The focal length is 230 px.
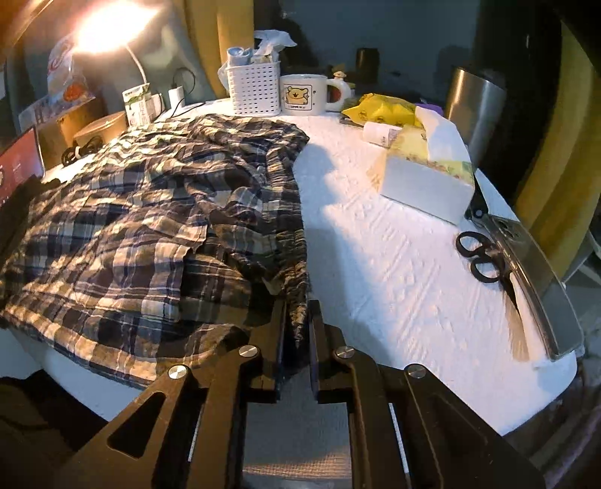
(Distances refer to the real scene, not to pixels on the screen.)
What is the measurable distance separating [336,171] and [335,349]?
0.219m

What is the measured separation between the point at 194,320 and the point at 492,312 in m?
0.217

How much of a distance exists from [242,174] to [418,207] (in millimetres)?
170

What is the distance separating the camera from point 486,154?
233mm

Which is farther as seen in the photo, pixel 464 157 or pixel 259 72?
pixel 259 72

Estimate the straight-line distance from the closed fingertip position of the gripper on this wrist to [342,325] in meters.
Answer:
0.031

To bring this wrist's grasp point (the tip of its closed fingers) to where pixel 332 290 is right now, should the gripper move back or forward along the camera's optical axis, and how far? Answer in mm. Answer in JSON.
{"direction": "forward", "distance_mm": 25}

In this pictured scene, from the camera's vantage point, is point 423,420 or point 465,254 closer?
point 423,420

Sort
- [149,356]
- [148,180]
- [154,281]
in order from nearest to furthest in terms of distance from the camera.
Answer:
[149,356]
[154,281]
[148,180]

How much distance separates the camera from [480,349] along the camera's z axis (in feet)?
0.376

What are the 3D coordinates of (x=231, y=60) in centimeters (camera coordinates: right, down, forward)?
(-12.2, -34.0, 31.2)

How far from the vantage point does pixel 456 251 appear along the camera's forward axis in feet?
0.567

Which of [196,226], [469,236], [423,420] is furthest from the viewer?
[469,236]

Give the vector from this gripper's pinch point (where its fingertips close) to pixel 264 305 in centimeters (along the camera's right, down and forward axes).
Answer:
(-2.1, -0.1, 0.5)

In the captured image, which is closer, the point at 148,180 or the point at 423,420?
the point at 423,420

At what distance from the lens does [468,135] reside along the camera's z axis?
21.7 centimetres

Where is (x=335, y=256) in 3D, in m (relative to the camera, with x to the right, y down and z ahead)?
(0.028, 0.008, 0.174)

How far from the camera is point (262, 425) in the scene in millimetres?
96

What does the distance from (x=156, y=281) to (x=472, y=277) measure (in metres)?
0.237

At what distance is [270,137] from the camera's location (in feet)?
0.825

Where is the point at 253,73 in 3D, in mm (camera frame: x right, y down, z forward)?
(-82, -319, 338)

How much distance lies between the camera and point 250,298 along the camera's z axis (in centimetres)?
13.4

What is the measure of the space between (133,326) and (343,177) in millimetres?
240

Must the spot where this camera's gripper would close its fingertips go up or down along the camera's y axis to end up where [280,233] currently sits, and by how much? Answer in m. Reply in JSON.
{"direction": "up", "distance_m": 0.045}

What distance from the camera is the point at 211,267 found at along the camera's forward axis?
0.135 m

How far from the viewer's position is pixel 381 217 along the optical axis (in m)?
0.203

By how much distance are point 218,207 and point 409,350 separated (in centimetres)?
17.0
